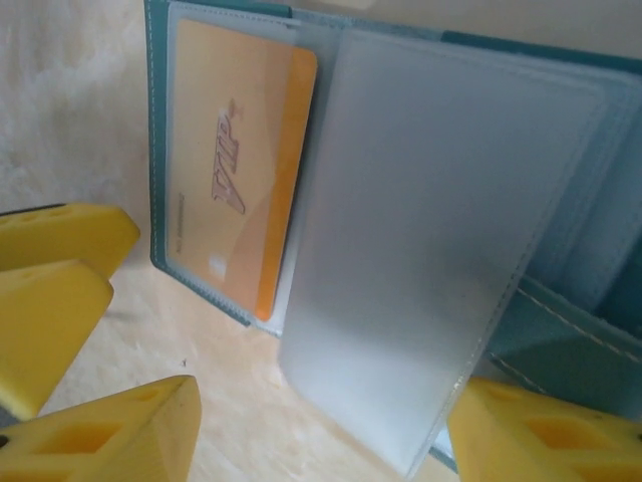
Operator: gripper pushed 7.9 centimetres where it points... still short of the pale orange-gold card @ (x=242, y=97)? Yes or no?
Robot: no
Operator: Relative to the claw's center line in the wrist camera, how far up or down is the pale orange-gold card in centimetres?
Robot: up 6.1 centimetres
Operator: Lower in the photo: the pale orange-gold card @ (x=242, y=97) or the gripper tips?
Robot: the gripper tips
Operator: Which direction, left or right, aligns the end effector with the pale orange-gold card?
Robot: left
